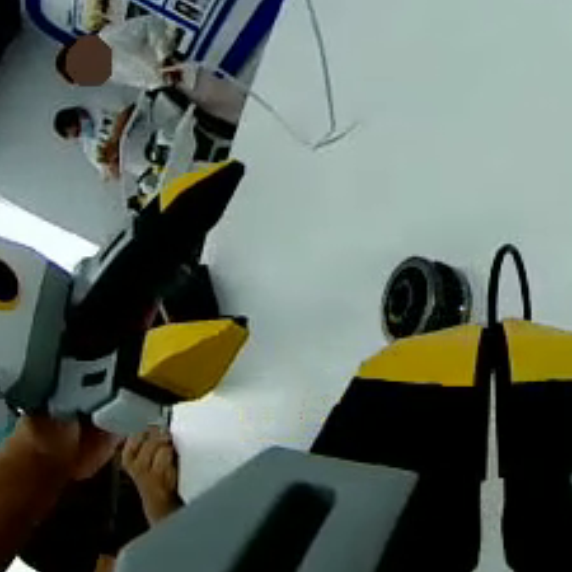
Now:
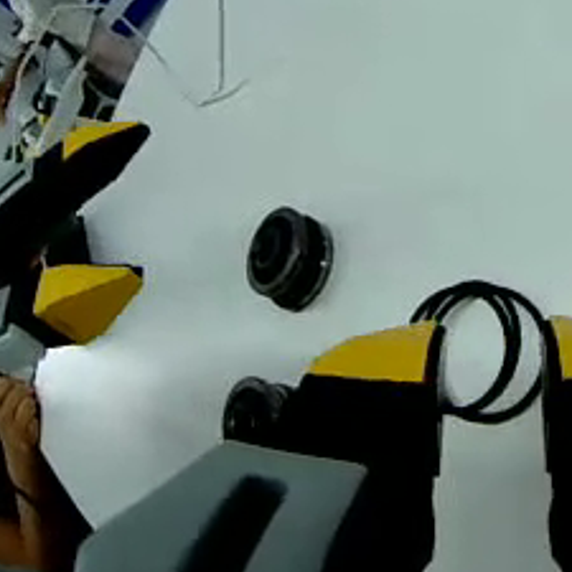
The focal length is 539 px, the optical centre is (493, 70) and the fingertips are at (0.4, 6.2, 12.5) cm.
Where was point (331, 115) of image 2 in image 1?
[449, 150]
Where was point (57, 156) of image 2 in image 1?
[155, 209]
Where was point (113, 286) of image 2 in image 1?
[218, 339]
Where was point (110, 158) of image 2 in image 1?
[208, 202]
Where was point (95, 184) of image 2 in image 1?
[198, 230]
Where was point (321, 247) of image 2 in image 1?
[459, 295]
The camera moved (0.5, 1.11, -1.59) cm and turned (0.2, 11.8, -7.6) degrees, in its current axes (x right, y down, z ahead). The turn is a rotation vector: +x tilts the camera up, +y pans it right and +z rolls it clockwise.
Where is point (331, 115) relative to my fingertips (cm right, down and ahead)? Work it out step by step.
In image 1: (449, 150)
Lens distortion: small
With the camera's turn undone = (449, 150) rotated by (-0.2, -11.8, 7.6) degrees = (323, 141)
Shift in y = 141 − 115 = 26 px
Pixels from centre = 141 − 70 = 71 px
Depth = (focal length × move down − pixels from centre × move ahead) / shift = (539 × 1.11 − 71 × (-1.59)) / 26 = (598.29 − (-112.89)) / 26 = 711.18 / 26 = 27.4 cm
Right of the camera ≈ -8.5 cm
Down from the camera ≈ 2.4 cm
From the fingertips = (right, down, depth) − fingertips = (-8.5, 2.4, 27.4) − (0.4, 6.2, 12.5) = (-8.9, -3.8, 14.9) cm
Between the fingers? no
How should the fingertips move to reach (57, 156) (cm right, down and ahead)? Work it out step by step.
In image 1: (155, 209)
Lens distortion: too large to triangulate
Estimated depth ≈ 17.7 cm
Right of the camera ≈ -19.2 cm
Down from the camera ≈ 3.8 cm
From the fingertips = (right, down, depth) − fingertips = (-19.2, 3.8, 17.7) − (0.4, 6.2, 12.5) = (-19.6, -2.4, 5.2) cm
Between the fingers? no
